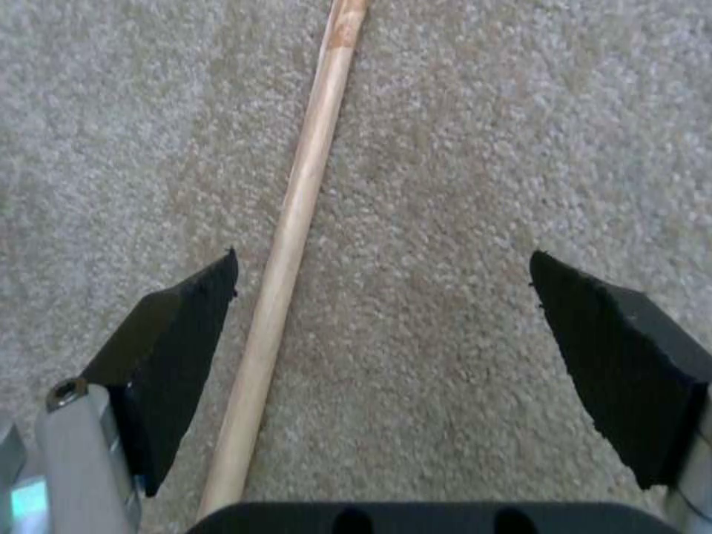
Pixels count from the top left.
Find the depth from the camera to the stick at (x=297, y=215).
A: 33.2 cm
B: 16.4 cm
B
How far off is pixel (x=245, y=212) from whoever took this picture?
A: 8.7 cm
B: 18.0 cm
B
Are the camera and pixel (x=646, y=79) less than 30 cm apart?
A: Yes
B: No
A
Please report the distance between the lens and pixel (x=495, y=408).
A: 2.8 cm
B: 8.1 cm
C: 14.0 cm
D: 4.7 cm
C
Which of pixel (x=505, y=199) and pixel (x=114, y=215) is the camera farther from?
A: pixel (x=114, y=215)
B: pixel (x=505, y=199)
A
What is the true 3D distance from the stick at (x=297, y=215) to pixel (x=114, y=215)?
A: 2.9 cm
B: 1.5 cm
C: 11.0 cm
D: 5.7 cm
C
